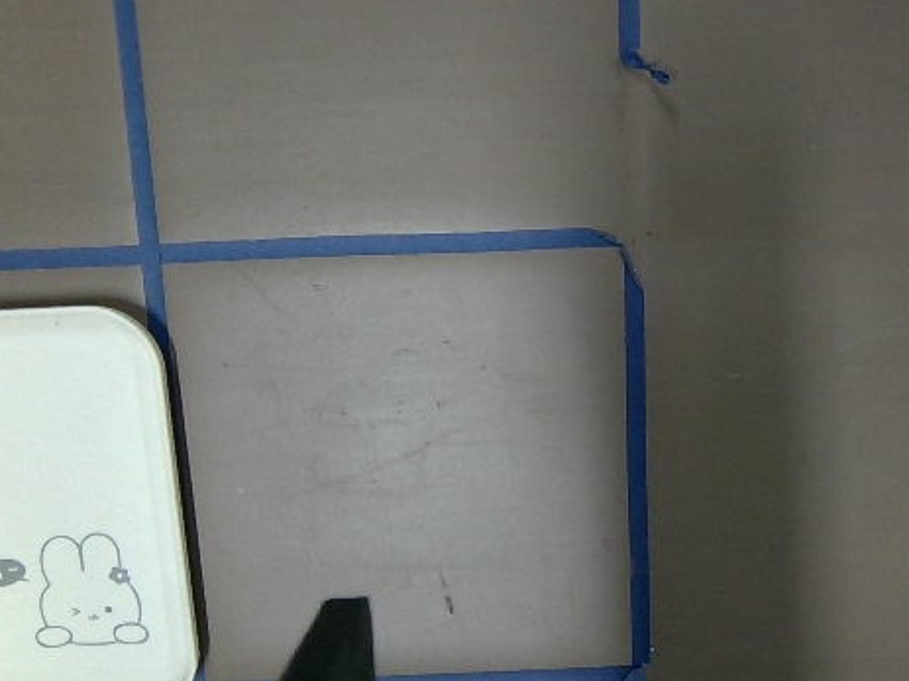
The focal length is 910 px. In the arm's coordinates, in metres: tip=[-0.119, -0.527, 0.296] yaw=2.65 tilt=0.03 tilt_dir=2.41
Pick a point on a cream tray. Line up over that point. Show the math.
Cream tray: pixel (75, 464)
Going straight down, the gripper lands at: (601, 330)
Gap right in the picture ~ -0.271 m
Gap up in the picture ~ -0.061 m
Picture right, in the arm's axes = (cos(yaw), sin(yaw)) = (cos(2.65), sin(2.65)) = (-0.882, 0.472)
Picture up, in the arm's axes = (-sin(yaw), cos(yaw)) = (-0.472, -0.882)
Move = gap right * picture right + gap up * picture up = -0.271 * (-0.882, 0.472) + (-0.061) * (-0.472, -0.882) = (0.268, -0.074) m
New position = tip + move = (-0.119, -0.527) + (0.268, -0.074) = (0.149, -0.601) m
Distance to move = sqrt(0.268**2 + (-0.074)**2) = 0.278 m
Lined up before the move (within 0.02 m)? 0.278 >= 0.02, so no
